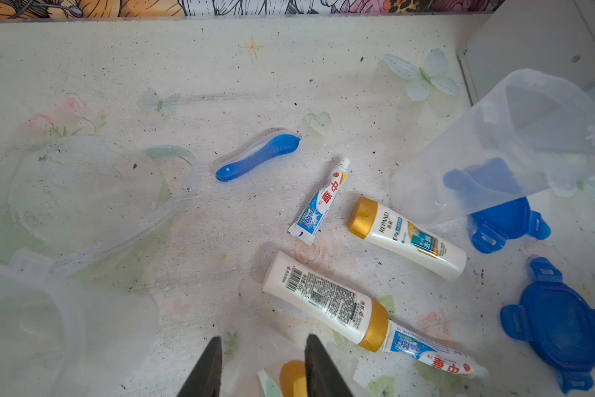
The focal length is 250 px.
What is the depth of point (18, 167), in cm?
25.0
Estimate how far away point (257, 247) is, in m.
0.252
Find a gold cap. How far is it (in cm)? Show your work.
Location: (363, 216)
Endpoints: (355, 235), (369, 199)
Span in pixels = √((369 - 355)² + (235 - 199)²) = 39 px
Actual span ≈ 3.8 cm
Distance = focal length · actual span / span in pixels = 250 · 3.8 / 39 = 24.4 cm
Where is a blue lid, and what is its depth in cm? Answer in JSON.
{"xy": [552, 320], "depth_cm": 25.6}
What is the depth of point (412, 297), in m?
0.255
